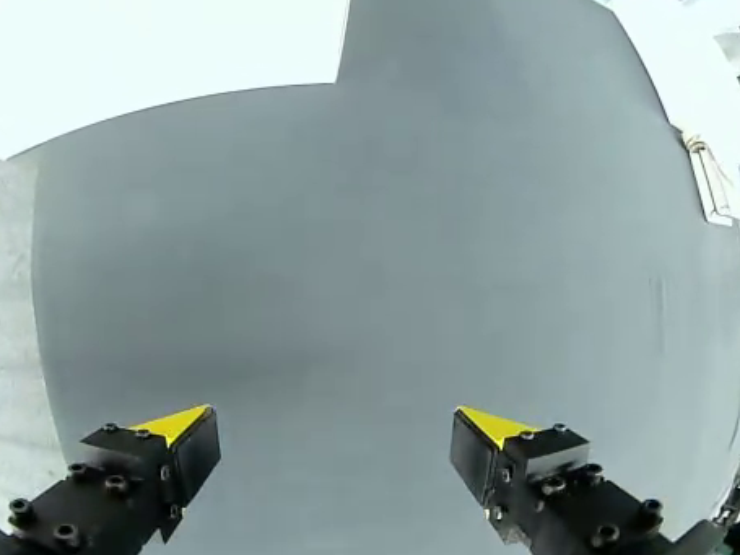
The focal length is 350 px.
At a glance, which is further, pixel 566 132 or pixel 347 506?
pixel 566 132

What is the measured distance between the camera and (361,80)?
0.279 metres

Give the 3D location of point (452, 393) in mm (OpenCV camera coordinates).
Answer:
(69, 93, 264)

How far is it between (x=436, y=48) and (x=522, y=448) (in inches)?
14.36

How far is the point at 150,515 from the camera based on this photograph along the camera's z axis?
0.053 meters

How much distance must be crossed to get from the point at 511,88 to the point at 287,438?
15.81 inches

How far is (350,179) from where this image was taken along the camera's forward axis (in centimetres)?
26.7

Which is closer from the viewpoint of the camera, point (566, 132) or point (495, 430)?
point (495, 430)

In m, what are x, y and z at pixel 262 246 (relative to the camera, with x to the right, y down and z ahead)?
(-0.080, -0.024, 0.249)

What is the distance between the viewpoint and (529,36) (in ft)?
1.100

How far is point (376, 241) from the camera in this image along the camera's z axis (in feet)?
0.870

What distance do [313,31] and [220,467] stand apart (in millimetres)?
337

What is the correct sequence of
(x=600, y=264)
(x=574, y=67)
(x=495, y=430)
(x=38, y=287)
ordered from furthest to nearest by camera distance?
(x=574, y=67) → (x=600, y=264) → (x=38, y=287) → (x=495, y=430)

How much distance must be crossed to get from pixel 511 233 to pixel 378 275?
129 millimetres

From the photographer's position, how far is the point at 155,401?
0.726ft

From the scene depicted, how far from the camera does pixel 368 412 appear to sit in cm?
25.1

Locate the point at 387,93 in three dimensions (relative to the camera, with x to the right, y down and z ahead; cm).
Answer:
(2.0, -16.7, 28.2)

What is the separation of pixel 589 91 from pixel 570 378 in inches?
14.30

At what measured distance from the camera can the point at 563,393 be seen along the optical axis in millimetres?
285

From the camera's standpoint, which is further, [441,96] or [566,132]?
[566,132]

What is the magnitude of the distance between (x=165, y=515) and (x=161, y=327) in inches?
7.95

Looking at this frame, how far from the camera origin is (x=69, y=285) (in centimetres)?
21.4

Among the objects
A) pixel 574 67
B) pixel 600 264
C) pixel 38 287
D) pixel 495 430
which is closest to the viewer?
pixel 495 430
